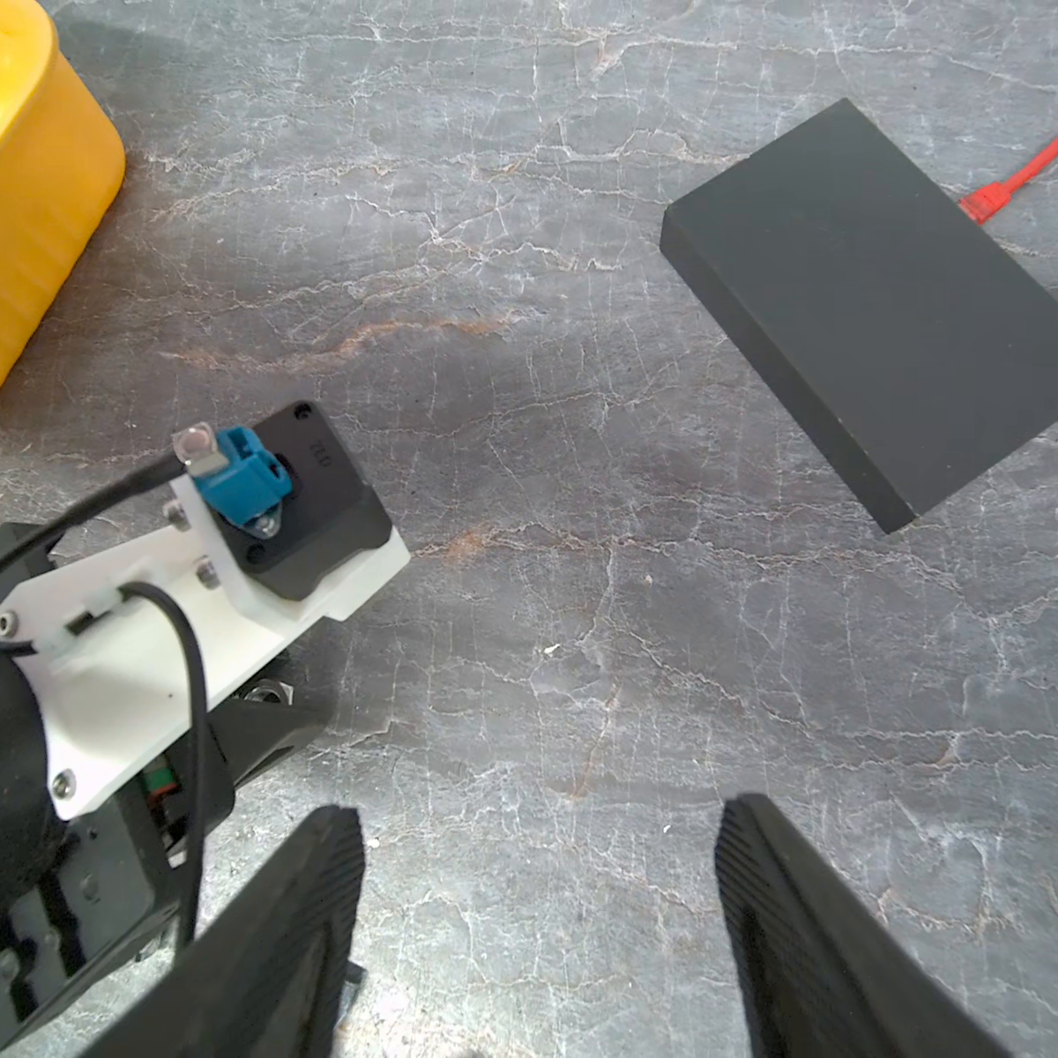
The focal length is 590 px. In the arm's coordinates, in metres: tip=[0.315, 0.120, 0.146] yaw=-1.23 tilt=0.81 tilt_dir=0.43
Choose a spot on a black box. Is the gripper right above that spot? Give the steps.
Black box: pixel (913, 346)
Spot straight below the gripper: (572, 790)
Error right in the picture ≈ 0.137 m
Error up in the picture ≈ 0.155 m
Picture right, in the arm's axes = (cos(yaw), sin(yaw)) = (cos(-1.23), sin(-1.23)) = (0.334, -0.942)
Picture up, in the arm's axes = (-sin(yaw), cos(yaw)) = (0.942, 0.334)
Move = error right · picture right + error up · picture up = 0.137 · (0.334, -0.942) + 0.155 · (0.942, 0.334) = (0.192, -0.077) m
Goal = tip + move = (0.315, 0.120) + (0.192, -0.077) = (0.507, 0.043) m
Distance to move = √(0.192² + (-0.077)²) = 0.207 m
Lined up (within 0.02 m)? 0.207 ≥ 0.02, so no
